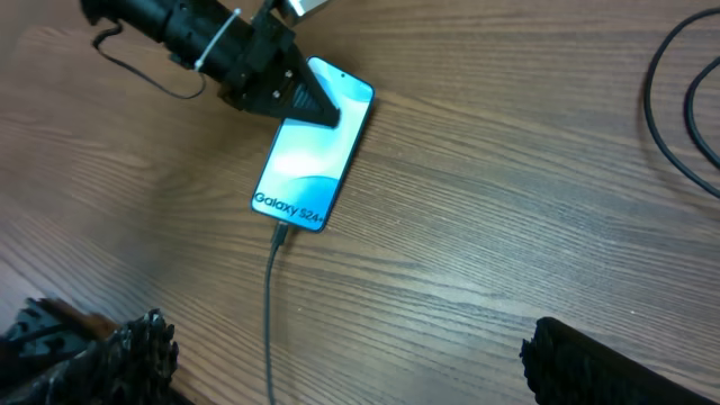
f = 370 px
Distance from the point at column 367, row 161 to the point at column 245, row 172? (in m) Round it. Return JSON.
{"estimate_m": 0.15}
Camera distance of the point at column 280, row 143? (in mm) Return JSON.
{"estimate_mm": 356}
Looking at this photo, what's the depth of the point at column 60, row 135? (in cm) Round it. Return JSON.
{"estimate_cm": 55}
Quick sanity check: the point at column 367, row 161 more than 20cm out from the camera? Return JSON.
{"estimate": true}
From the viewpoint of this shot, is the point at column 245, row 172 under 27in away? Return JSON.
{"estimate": true}
